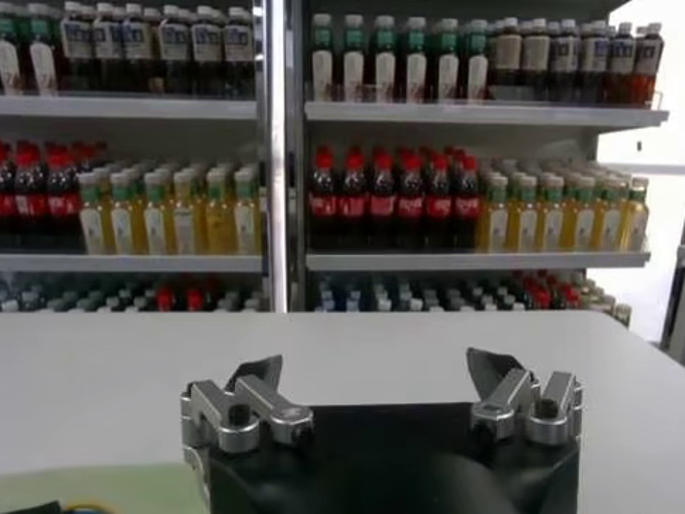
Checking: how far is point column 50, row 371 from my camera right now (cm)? 48.4 cm.
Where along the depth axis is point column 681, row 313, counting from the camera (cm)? 104.9 cm.
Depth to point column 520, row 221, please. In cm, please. 115.0 cm.
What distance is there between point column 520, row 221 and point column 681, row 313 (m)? 0.425 m.
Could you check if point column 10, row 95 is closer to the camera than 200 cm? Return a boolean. True
